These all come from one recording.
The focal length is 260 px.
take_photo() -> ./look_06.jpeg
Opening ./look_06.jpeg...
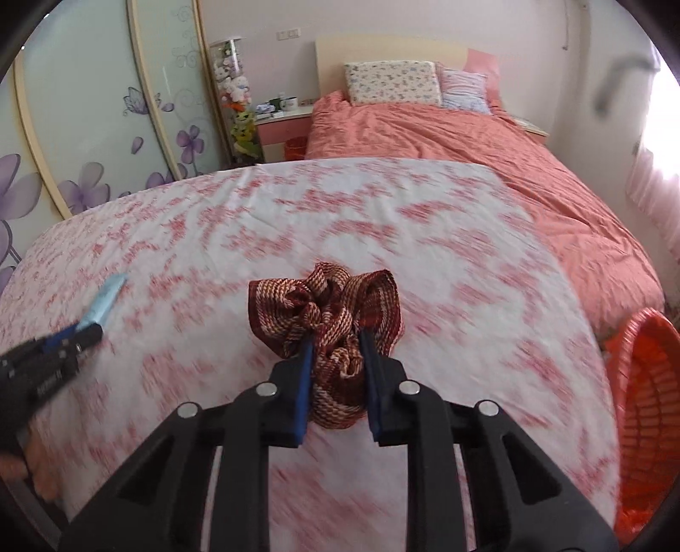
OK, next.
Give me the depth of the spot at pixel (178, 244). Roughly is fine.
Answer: 9 inches.
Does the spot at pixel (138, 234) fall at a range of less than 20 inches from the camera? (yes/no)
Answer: Yes.
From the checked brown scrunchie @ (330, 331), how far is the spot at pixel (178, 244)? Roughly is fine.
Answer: 8 inches.
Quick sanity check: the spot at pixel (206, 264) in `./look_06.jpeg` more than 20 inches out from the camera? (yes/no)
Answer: No.
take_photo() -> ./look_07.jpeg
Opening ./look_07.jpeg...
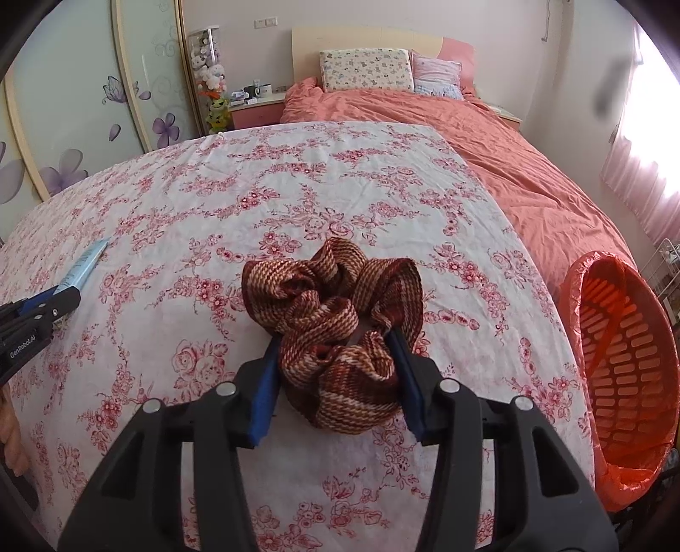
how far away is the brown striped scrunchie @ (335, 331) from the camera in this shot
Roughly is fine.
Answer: 4 inches.
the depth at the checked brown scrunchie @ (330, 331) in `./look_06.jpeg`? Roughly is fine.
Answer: 4 inches.
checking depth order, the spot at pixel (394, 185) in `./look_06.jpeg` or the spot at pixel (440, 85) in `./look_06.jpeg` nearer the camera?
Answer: The spot at pixel (394, 185) in `./look_06.jpeg`.
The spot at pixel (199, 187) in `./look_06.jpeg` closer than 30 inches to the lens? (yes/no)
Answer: Yes.
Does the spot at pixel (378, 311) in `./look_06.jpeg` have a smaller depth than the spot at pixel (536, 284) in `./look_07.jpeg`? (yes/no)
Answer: Yes.
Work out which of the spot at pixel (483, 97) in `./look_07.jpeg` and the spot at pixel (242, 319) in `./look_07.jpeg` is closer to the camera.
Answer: The spot at pixel (242, 319) in `./look_07.jpeg`.
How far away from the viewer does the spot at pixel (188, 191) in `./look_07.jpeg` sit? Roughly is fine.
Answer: 9 inches.
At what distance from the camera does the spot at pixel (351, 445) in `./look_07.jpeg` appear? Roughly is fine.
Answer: 4 inches.
